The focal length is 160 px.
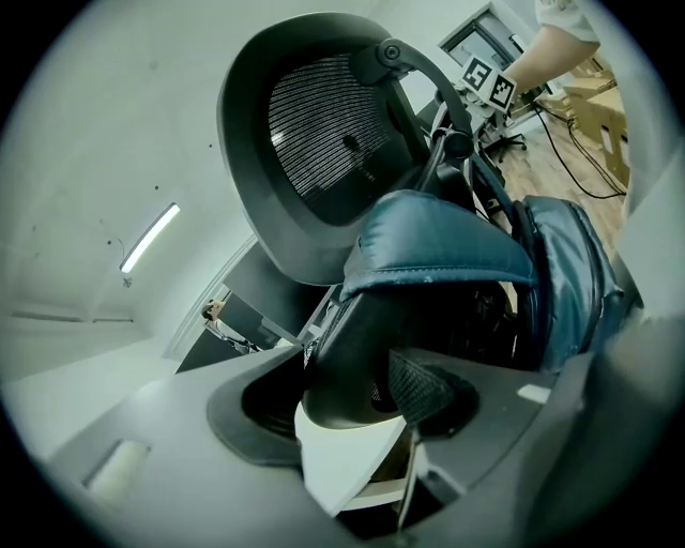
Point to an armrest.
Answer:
[444, 241]

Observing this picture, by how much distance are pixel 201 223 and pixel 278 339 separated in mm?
3011

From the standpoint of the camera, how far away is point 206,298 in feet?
8.48

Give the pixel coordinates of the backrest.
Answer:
[321, 118]

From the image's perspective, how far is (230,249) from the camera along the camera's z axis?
9.135 ft

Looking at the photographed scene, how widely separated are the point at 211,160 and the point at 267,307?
9.988 ft

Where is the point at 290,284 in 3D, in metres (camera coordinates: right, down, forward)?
(-0.170, 0.041, 0.500)

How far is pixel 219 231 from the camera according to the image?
2.62 m

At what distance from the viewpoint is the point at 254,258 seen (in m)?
0.48

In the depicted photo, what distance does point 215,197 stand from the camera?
2.36 meters

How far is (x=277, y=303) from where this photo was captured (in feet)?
1.54

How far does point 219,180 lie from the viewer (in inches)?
89.28

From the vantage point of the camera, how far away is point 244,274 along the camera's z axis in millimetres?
461

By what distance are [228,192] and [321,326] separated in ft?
10.83

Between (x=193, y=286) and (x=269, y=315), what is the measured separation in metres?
3.40

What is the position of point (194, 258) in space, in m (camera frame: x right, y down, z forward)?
(-2.839, -0.243, 2.415)
